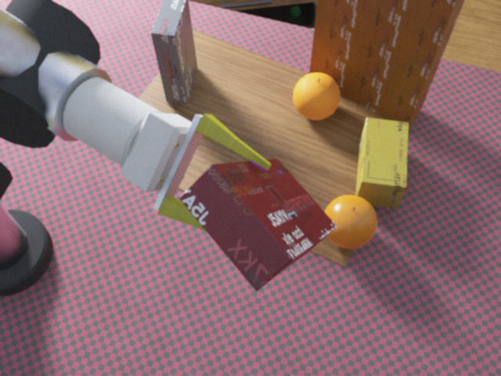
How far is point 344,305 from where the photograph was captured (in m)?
0.81

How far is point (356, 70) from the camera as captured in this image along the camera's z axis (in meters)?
0.93

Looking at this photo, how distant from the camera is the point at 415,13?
2.539 feet

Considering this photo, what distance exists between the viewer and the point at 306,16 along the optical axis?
1.95 meters

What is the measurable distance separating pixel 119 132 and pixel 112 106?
0.084 feet

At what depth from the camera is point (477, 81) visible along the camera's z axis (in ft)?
3.33

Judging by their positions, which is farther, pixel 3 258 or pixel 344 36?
pixel 344 36

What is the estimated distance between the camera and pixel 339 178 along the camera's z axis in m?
0.92

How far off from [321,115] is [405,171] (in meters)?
0.18

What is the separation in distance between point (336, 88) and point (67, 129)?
53.4 centimetres

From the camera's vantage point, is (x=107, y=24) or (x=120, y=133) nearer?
(x=120, y=133)

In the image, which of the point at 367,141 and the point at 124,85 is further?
the point at 124,85

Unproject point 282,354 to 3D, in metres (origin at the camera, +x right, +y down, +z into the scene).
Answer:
(0.045, 0.230, 0.776)

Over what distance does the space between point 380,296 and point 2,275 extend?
54.4 cm

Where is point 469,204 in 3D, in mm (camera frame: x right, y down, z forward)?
(347, 25, 889)

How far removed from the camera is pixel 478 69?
1.03m

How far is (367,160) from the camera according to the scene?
0.85m
